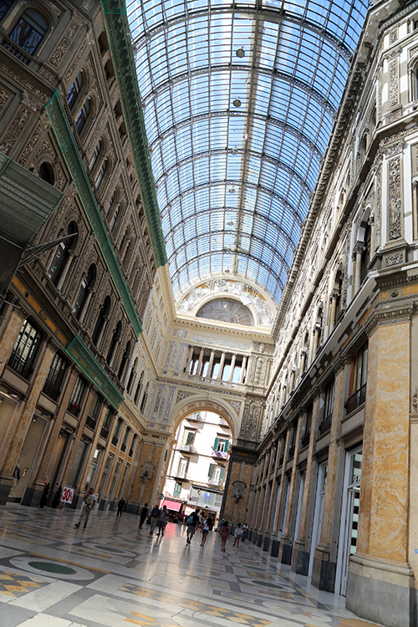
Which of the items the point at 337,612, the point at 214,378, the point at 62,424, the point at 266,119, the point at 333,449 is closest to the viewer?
the point at 337,612

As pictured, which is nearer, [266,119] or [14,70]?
[14,70]

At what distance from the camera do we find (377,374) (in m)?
9.73

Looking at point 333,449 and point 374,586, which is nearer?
point 374,586

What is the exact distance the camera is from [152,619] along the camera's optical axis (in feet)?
15.3

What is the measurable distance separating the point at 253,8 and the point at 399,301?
21.6 metres

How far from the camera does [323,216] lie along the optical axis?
2402 centimetres

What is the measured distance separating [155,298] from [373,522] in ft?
99.6

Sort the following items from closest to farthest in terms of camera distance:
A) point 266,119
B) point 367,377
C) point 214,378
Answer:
1. point 367,377
2. point 266,119
3. point 214,378

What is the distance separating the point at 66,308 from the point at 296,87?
2041 cm

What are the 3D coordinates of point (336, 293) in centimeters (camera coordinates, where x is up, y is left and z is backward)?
(75, -470, -1628)

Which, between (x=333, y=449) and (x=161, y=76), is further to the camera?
(x=161, y=76)

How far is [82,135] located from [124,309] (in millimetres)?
12461

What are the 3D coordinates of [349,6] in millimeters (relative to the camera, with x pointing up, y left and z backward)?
(14647, -6676, -21062)

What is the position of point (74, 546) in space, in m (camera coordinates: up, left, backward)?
(-4.85, 2.80, -9.20)

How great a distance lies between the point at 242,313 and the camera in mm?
47875

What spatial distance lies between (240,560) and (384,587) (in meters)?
8.42

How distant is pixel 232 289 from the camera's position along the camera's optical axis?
48.7 metres

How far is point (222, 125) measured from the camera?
110ft

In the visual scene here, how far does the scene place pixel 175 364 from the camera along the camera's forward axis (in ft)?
145

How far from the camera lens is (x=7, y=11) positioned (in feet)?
44.6

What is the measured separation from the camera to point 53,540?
30.6 ft

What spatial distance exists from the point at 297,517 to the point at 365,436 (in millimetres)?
9212
